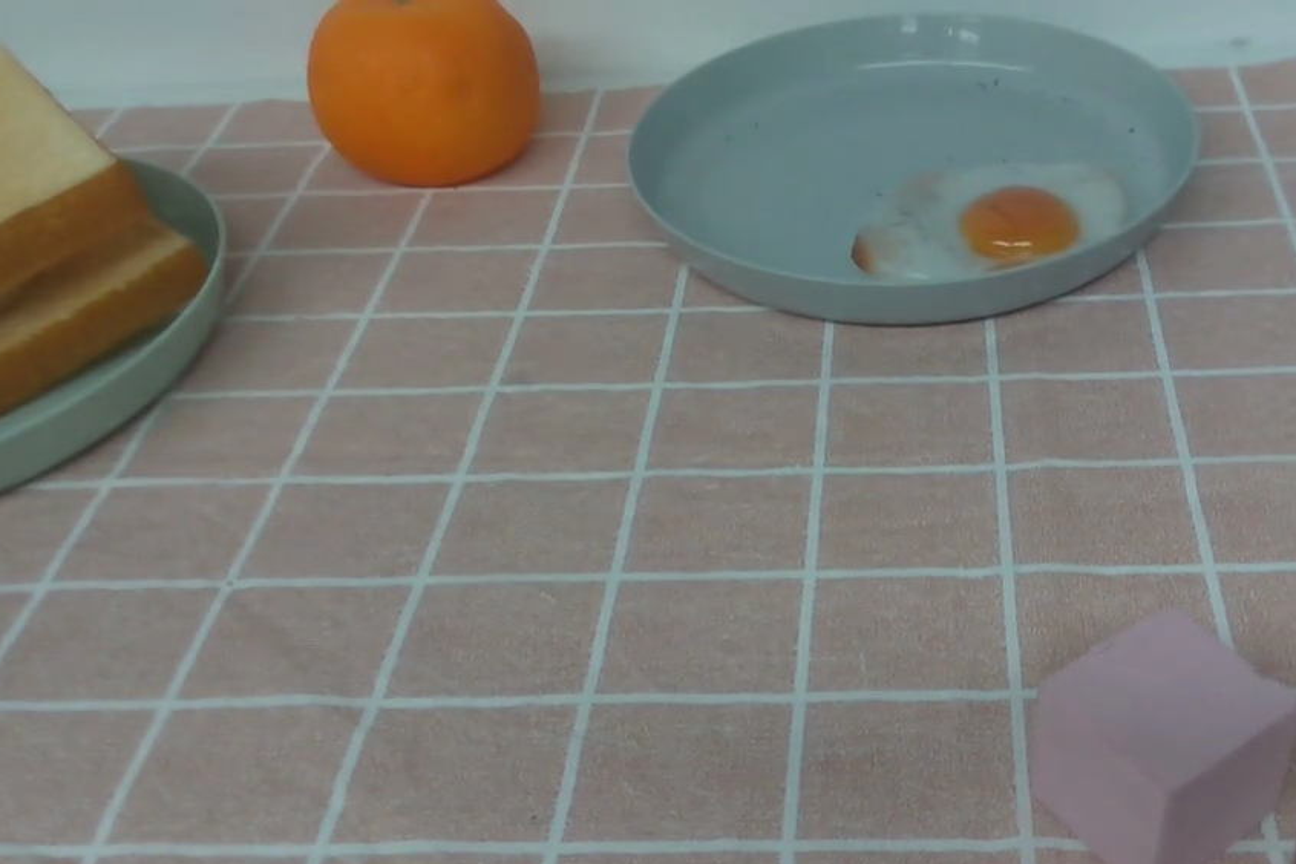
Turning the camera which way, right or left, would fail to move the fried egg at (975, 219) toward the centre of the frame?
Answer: left
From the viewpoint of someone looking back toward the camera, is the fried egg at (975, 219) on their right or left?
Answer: left
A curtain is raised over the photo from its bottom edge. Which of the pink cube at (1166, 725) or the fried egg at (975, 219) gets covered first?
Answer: the pink cube
